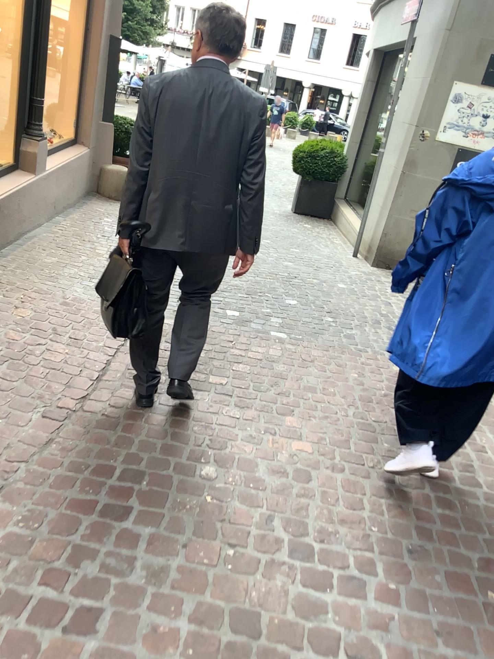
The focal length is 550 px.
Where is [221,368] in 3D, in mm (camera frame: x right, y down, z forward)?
(-141, 259, 3090)

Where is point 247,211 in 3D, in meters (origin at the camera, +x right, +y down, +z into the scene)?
(0.00, -0.44, 2.15)

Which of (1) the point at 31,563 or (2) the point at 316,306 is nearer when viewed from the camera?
(1) the point at 31,563

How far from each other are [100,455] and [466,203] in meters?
1.63

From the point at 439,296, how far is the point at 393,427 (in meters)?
0.94

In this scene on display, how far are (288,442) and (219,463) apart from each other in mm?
384

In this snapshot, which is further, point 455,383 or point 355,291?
point 355,291

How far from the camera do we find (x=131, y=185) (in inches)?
82.7

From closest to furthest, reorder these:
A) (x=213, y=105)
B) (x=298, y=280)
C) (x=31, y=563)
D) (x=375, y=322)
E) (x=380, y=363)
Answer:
(x=31, y=563) → (x=213, y=105) → (x=380, y=363) → (x=375, y=322) → (x=298, y=280)

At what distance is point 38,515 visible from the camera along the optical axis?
5.77 ft

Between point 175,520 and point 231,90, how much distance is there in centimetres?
156

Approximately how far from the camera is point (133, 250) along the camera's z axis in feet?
7.28

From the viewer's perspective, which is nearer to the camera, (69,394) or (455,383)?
(455,383)

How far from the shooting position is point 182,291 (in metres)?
2.38

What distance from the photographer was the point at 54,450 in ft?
6.86

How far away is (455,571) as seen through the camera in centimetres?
185

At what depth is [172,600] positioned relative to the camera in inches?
60.7

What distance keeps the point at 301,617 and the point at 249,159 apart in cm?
155

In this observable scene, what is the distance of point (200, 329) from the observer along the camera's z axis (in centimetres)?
238

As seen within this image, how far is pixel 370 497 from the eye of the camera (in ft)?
7.08

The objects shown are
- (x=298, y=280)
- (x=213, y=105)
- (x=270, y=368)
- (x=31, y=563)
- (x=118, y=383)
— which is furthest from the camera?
(x=298, y=280)

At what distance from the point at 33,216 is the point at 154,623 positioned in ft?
12.9

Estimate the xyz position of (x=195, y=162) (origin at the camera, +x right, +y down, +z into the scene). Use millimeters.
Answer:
(-188, -596, 2031)
